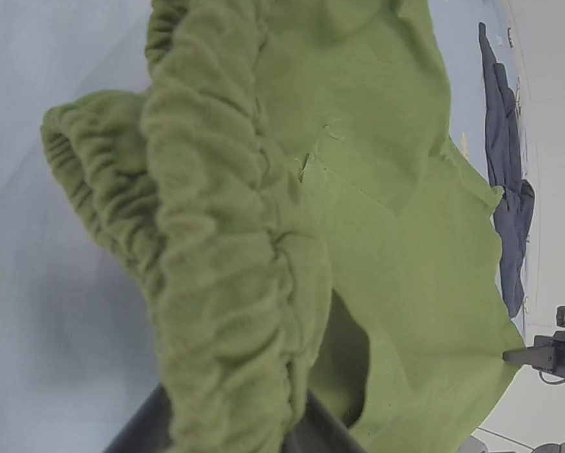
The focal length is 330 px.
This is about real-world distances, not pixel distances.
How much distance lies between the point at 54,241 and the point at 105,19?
0.288 ft

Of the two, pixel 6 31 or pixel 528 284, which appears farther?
pixel 528 284

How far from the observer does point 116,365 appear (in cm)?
11.5

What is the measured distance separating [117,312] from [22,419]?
0.179 feet

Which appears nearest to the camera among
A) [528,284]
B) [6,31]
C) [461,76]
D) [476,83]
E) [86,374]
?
[6,31]

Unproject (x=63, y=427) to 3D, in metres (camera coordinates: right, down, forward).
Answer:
(-0.079, 0.079, 0.099)

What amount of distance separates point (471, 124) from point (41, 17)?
53.4cm

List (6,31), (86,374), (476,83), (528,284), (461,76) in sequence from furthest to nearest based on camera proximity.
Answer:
(528,284) > (476,83) > (461,76) > (86,374) > (6,31)

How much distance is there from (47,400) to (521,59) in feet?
4.422

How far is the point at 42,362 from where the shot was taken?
0.312 feet

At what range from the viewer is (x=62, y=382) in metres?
0.100

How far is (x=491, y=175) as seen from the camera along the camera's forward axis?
1.736 feet

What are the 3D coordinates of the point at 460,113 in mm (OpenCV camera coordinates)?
(250, -149, 420)

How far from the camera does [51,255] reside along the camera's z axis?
0.319 ft

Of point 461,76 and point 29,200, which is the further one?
point 461,76

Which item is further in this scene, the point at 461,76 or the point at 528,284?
the point at 528,284

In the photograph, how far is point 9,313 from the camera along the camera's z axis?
0.286ft

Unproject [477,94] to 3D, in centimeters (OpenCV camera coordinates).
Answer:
(34.1, -21.5, 50.8)

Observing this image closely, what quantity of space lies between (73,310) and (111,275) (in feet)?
0.062

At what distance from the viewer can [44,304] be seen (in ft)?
0.314

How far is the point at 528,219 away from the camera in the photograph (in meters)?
0.628

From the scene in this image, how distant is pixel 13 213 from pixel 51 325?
0.136 feet

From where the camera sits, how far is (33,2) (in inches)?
3.24
